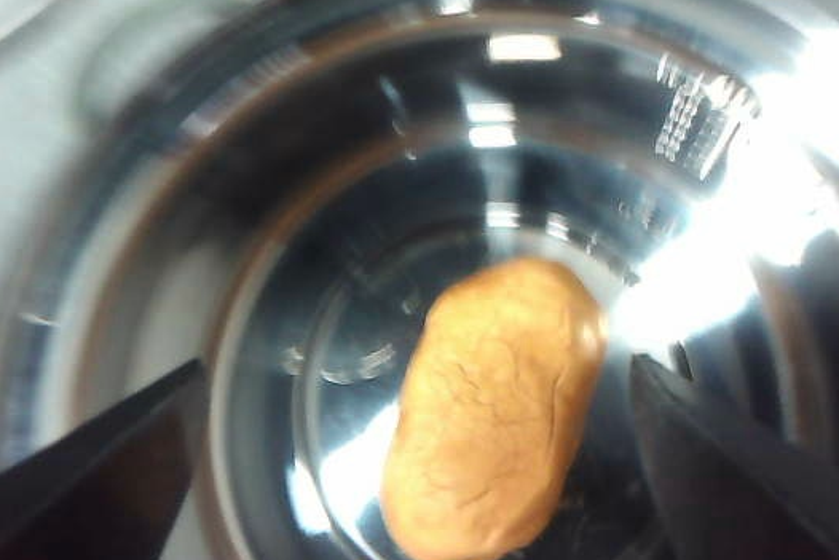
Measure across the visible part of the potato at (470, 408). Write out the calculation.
Physical span ≈ 5.0 cm
Edge pixels: (400, 389), (580, 439)
Span in the image = √((580 − 400)² + (439 − 389)²) = 187 px
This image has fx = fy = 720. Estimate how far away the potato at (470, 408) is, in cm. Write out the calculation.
Distance = focal length × physical span / span in the image = 720 × 5.0 / 187 = 19.3 cm
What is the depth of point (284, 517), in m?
0.244
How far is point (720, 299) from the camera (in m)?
0.223
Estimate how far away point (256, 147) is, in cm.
22.4
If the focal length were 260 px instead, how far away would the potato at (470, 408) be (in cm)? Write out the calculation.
Distance = focal length × physical span / span in the image = 260 × 5.0 / 187 = 7.0 cm
